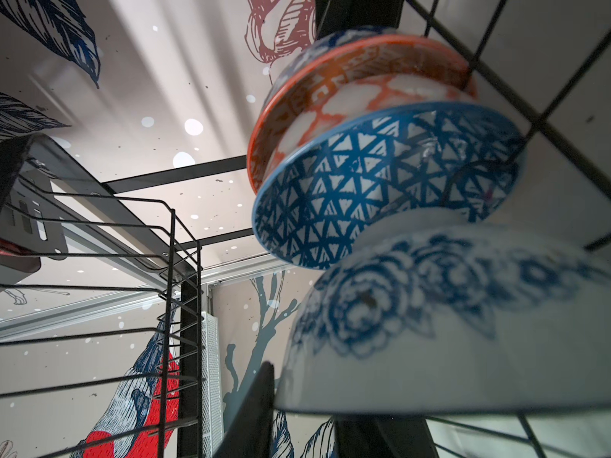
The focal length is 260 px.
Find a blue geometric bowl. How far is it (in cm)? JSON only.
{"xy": [381, 166], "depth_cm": 15.8}
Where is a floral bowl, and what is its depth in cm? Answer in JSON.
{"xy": [394, 53], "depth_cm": 9.3}
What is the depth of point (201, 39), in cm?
25.1
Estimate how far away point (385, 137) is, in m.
0.143
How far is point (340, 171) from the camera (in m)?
0.156
